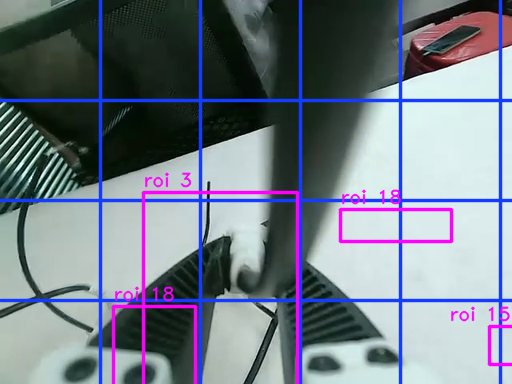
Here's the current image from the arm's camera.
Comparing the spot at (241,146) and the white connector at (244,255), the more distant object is the spot at (241,146).
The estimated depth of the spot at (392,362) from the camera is three inches.
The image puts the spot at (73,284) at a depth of fourteen inches.
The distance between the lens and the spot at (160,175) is seventeen inches.
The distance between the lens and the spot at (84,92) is twenty-five inches.
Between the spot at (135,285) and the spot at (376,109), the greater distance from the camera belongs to the spot at (376,109).
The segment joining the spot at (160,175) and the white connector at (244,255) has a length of thirteen inches.
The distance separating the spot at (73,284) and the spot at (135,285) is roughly three inches.
